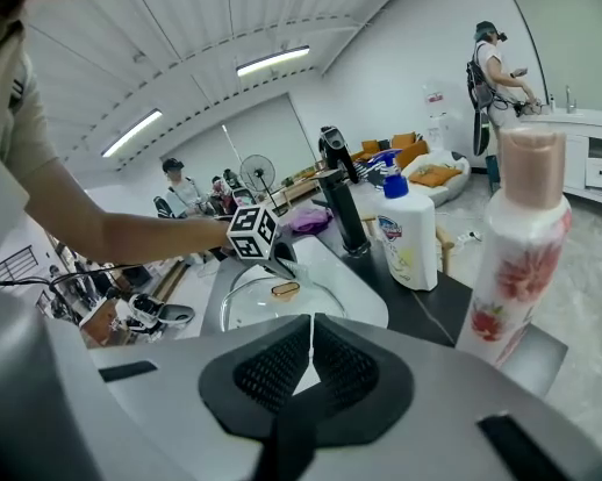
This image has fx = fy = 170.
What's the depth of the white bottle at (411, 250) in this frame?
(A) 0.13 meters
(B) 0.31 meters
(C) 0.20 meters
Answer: (C)
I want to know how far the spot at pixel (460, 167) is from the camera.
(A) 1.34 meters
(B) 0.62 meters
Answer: (A)
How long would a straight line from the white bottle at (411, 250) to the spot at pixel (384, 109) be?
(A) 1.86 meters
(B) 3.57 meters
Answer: (B)
